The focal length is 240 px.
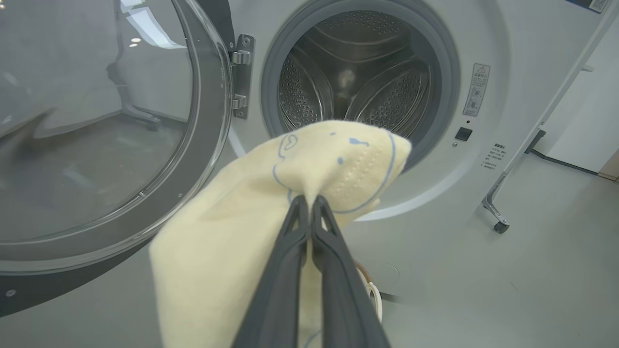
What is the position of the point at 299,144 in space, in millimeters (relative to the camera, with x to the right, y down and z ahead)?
(-5, -12, 120)

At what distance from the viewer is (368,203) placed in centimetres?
11.7

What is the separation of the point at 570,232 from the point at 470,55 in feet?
5.043

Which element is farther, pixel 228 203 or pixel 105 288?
pixel 105 288

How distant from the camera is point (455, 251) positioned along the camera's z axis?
0.881 m

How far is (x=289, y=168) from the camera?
0.108 m

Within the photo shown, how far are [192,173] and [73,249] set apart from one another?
14.4 centimetres

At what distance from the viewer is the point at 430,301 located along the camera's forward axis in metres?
0.666

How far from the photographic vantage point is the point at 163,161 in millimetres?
311

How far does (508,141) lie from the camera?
15.70 inches

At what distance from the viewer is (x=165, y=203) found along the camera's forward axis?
28.8 cm

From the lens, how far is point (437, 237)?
509 mm

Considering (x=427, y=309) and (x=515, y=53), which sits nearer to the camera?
(x=515, y=53)

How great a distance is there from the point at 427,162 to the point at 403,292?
1.203ft

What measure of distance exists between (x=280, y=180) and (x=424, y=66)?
17.88 inches

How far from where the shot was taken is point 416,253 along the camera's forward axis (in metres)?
0.537

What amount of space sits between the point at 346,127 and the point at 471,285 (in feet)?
3.001

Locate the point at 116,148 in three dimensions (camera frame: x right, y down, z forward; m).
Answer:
(-0.217, -0.022, 0.260)

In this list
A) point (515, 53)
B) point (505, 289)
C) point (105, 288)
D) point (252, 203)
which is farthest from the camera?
point (505, 289)

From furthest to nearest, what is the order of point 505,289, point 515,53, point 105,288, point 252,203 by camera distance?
point 505,289, point 105,288, point 515,53, point 252,203

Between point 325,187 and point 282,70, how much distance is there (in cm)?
38.0

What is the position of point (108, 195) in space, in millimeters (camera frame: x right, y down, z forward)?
(-237, 32, 272)
